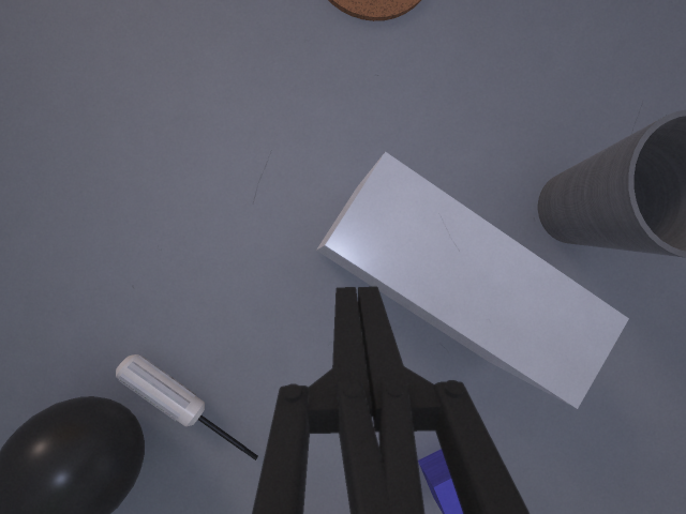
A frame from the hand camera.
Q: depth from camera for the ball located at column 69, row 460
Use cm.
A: Approximately 15.7 cm.
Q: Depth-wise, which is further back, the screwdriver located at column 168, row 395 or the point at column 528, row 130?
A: That would be the point at column 528, row 130.
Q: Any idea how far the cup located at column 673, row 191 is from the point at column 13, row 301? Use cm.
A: 41.2 cm
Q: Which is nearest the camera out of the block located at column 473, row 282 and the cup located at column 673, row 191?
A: The block sits closer.
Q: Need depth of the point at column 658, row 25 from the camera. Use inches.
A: About 10.5 in.
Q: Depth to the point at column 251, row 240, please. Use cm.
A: Around 22.7 cm.
